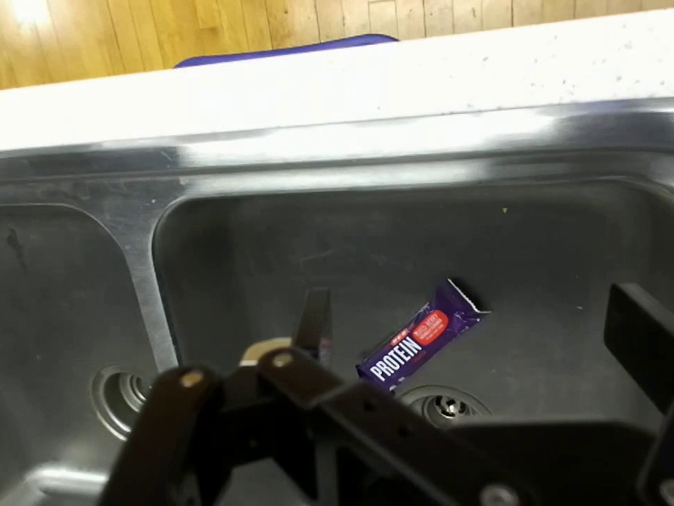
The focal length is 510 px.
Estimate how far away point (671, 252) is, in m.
0.306
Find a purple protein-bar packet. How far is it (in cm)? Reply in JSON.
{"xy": [449, 313], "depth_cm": 45.3}
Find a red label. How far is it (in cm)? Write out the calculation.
Pixel: (427, 331)
Edge pixels: (417, 341), (444, 315)
Size in pixels = √((444 − 417)² + (341 − 315)²) = 37 px
Physical size ≈ 3.5 cm
Depth = focal length × physical size / size in pixels = 510 × 3.5 / 37 = 48.2 cm
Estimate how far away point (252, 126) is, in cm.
31.2
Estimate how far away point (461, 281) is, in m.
0.449
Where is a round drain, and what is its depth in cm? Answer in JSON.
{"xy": [119, 388], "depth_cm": 64.2}
